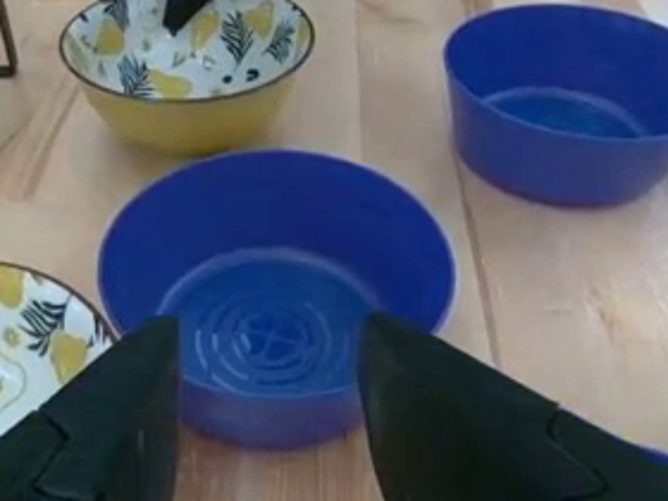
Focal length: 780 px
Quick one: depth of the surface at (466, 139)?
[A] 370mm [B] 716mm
[A]
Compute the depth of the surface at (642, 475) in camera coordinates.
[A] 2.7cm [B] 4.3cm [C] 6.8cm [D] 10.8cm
[C]
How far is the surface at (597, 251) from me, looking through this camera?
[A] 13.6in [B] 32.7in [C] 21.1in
[A]
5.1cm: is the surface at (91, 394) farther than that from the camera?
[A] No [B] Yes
[B]
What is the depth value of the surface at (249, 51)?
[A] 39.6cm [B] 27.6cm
[A]
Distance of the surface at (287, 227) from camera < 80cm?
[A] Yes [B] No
[A]
